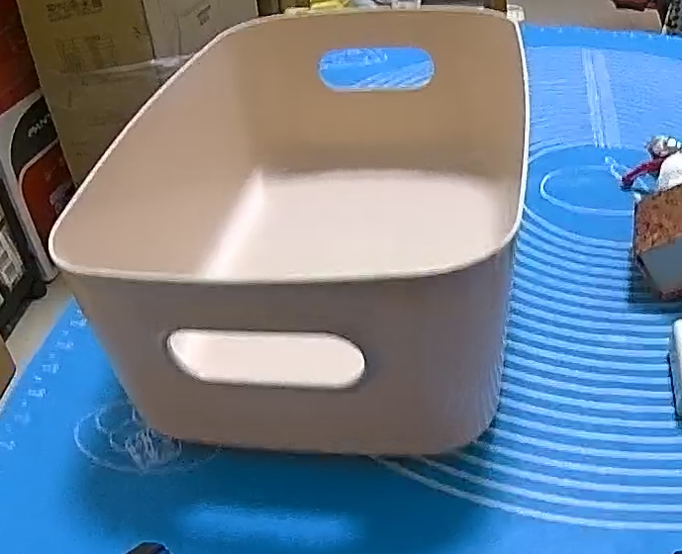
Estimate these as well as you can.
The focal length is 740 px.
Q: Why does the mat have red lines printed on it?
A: The printed lines are white, not red.
Q: farther from camera: point 499,414 or point 169,51?
A: Point 169,51
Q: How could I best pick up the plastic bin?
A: Grip it by the cut-out handles at both ends.
Q: Seen from the camera, which is farther off, the empty beige bin seen at 184,227 or the blue mat seen at 521,523?
A: The empty beige bin
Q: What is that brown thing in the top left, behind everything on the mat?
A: A cardboard box.
Q: Which is the more faraway one, point 198,364 or point 451,408?
A: Point 198,364
Q: Please give distance of the empty beige bin seen at 184,227 from the blue mat seen at 521,523.
A: 0.27 m
